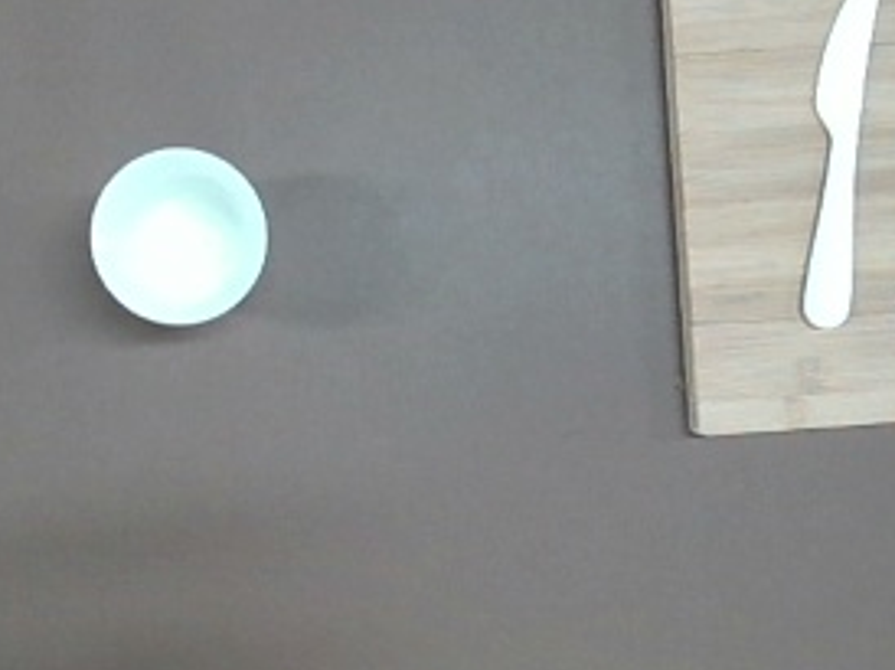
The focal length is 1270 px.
**Where should a robot be, right or left of the white cup, to pull it away from the side edge of the picture it's nearest?**
right

**To push the white cup out of the shot without it ever being centred, should the camera turn left or right?**
right

